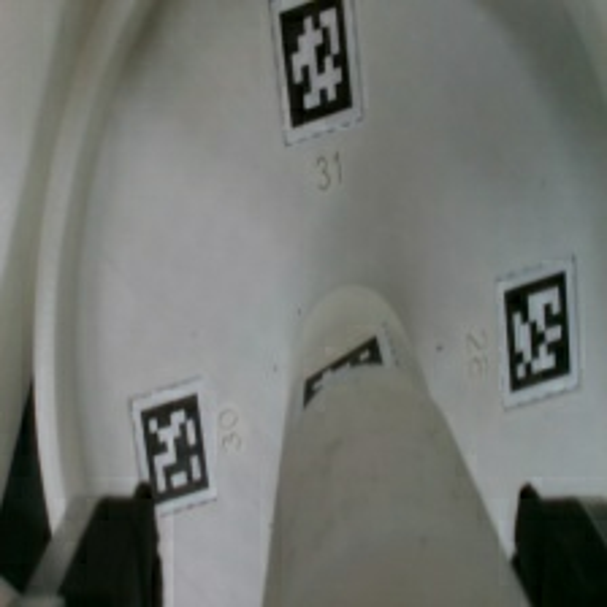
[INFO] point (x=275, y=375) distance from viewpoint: 151 mm
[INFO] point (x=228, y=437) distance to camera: 154 mm
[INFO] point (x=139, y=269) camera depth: 148 mm
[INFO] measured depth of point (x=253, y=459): 155 mm
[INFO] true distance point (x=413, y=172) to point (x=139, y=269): 95 mm
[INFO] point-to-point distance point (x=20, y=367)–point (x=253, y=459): 80 mm
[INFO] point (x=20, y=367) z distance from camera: 144 mm
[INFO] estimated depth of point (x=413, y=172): 143 mm
